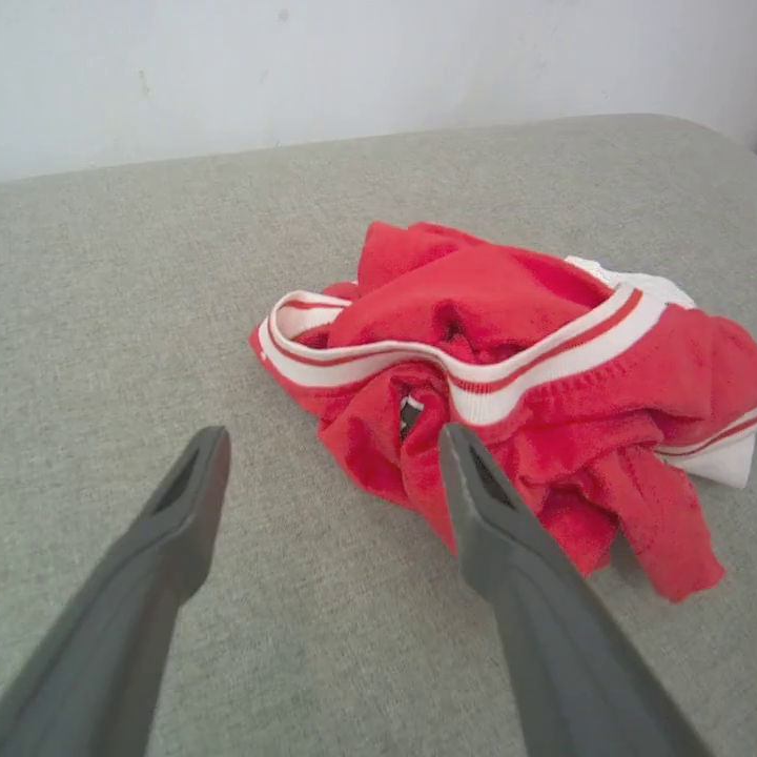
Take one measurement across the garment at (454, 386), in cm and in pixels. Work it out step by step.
Actual span: about 18.3 cm
Opposite edges: (262, 324), (698, 466)
Span in the image = sqrt((698 - 262)^2 + (466 - 324)^2) = 459 px
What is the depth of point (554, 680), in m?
0.060
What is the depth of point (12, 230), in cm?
27.0
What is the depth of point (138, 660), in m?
0.066
